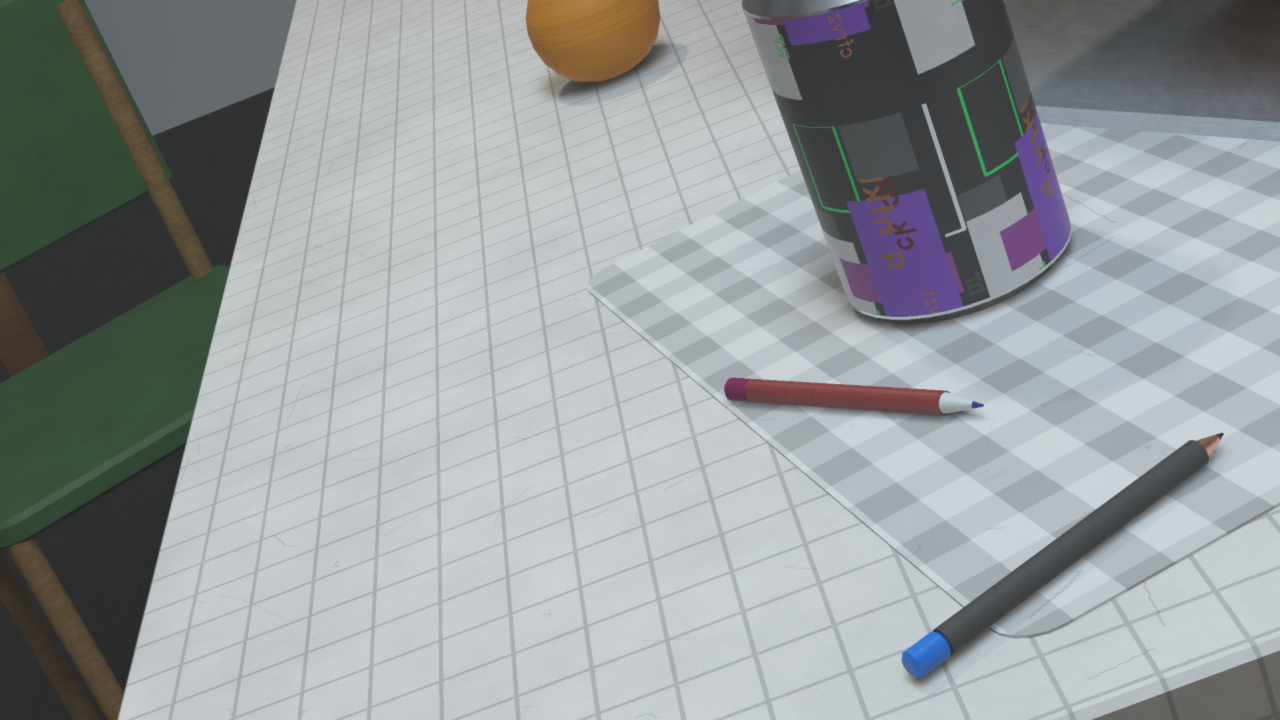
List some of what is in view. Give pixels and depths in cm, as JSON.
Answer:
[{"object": "pen", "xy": [847, 396], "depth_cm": 58.5}]

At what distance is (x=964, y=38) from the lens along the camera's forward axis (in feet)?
1.905

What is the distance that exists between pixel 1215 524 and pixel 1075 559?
0.033 metres

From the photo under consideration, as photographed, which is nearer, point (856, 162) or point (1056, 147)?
point (856, 162)

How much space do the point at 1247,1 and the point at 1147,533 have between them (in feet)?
1.063

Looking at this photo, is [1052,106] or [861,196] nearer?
[861,196]

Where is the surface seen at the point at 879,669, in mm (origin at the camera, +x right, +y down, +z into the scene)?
(56, 73, 475)

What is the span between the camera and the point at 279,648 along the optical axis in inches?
23.22

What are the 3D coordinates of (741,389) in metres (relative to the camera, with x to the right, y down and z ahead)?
(0.031, 0.009, 0.614)

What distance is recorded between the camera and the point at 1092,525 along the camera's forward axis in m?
0.481

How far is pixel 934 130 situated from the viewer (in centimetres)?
58.6

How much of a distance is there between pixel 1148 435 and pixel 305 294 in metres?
0.434

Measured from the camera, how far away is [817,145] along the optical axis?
60.2 cm

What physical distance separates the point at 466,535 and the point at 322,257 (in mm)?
309

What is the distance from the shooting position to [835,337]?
0.635 meters

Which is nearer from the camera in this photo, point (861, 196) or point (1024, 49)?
point (861, 196)

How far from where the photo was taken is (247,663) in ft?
1.932

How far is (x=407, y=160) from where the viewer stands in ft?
3.188
